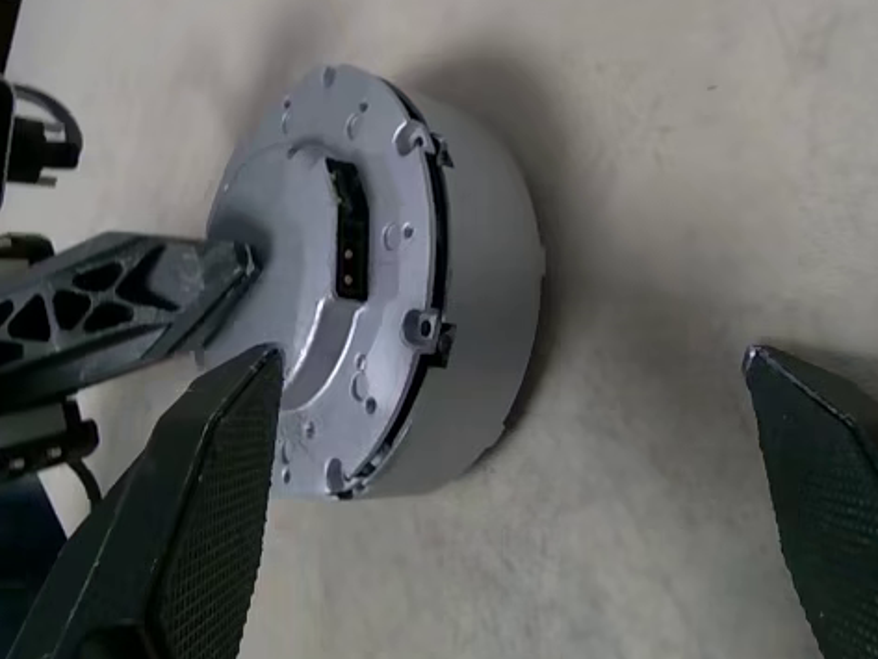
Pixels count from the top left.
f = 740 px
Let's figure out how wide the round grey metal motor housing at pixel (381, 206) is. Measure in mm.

Probably around 55 mm.

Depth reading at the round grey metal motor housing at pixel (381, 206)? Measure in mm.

It's about 128 mm away.

